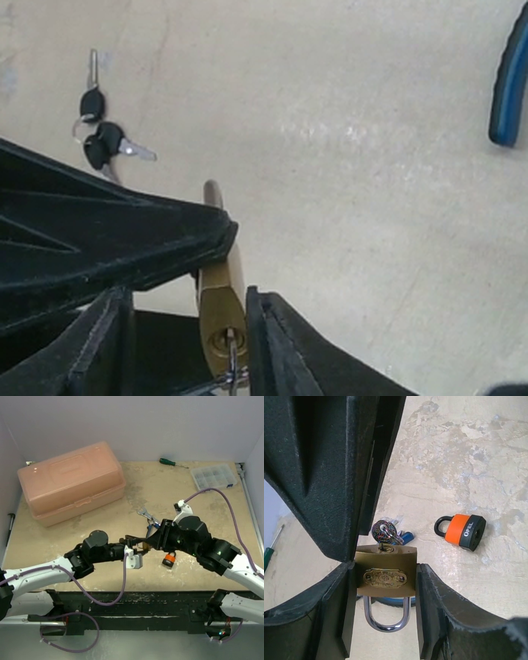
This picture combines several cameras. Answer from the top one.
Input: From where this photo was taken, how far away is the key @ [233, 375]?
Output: 172 millimetres
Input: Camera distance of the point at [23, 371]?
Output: 89 millimetres
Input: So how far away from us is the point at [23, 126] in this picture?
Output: 501 millimetres
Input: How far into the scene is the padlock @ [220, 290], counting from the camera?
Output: 161 millimetres
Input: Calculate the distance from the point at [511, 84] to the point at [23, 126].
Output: 359 millimetres
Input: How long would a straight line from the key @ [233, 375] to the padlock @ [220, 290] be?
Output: 26 millimetres
